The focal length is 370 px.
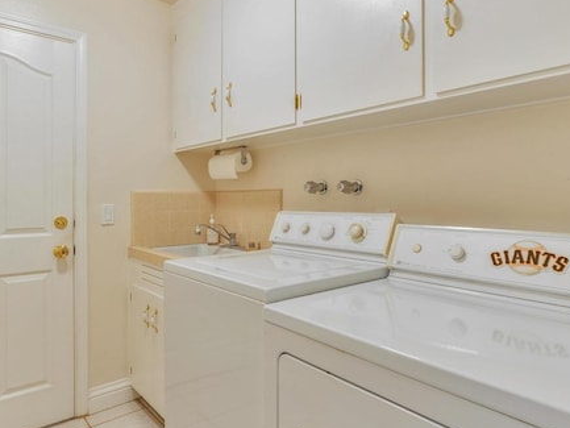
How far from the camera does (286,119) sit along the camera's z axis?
1570 millimetres

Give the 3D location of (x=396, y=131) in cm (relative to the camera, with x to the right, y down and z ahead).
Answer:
(45, -34, 157)

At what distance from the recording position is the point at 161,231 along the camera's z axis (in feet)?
7.48

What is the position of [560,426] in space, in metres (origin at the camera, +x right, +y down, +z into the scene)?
(0.35, 0.27, 0.52)

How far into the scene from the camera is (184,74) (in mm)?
2183

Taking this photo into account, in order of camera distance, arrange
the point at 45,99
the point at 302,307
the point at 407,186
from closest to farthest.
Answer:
the point at 302,307
the point at 407,186
the point at 45,99

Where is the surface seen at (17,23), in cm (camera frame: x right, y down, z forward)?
(-134, -95, 174)

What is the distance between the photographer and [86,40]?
1962 millimetres

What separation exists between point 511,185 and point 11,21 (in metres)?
2.29

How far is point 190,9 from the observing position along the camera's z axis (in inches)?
84.0

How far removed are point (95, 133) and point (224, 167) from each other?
2.47 ft

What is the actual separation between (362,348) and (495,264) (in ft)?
1.80

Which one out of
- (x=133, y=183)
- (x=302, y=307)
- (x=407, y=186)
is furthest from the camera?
(x=133, y=183)

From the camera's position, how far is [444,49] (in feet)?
3.66

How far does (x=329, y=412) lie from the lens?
777mm

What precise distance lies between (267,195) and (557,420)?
5.55 ft

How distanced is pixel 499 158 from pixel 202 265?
1058 millimetres

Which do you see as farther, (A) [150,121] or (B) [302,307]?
(A) [150,121]

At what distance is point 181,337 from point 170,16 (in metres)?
2.02

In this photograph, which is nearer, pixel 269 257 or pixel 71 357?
pixel 269 257

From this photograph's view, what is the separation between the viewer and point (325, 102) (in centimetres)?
142

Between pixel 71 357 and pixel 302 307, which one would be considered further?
pixel 71 357

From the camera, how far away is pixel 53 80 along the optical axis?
73.1 inches
